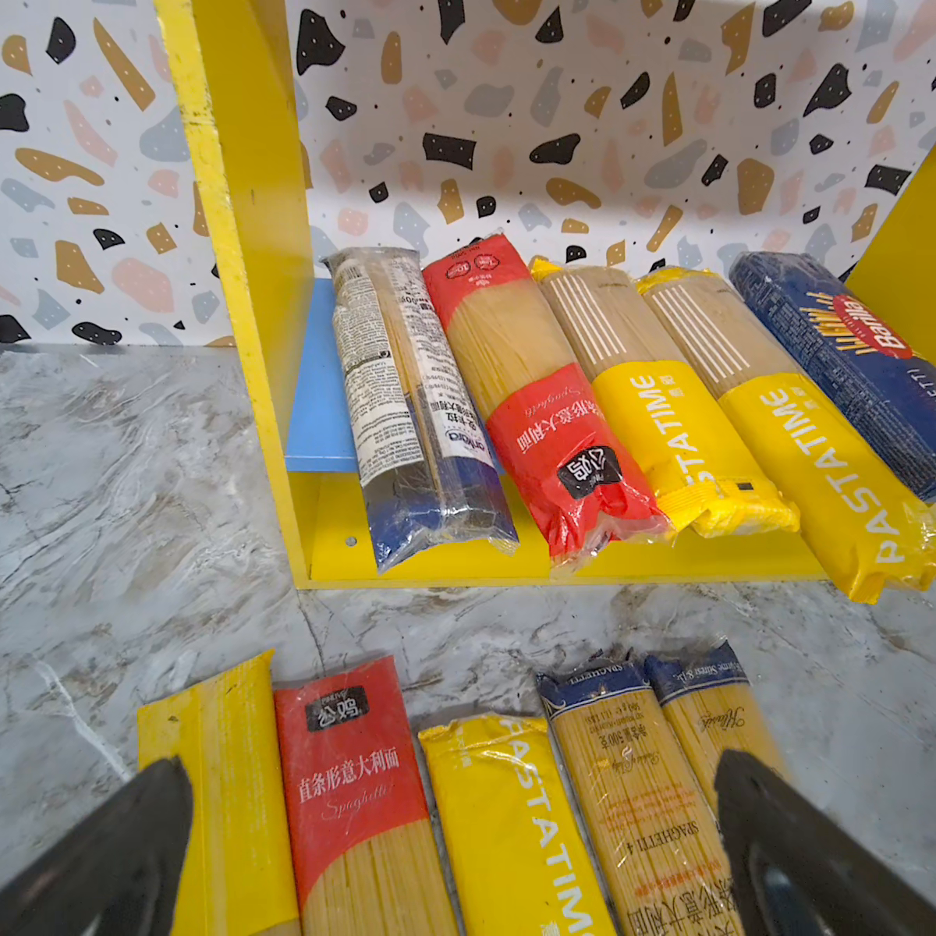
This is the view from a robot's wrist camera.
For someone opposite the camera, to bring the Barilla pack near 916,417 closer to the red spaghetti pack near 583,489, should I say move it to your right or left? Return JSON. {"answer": "right"}
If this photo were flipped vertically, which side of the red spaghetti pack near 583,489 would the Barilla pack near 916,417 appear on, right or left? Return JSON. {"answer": "right"}
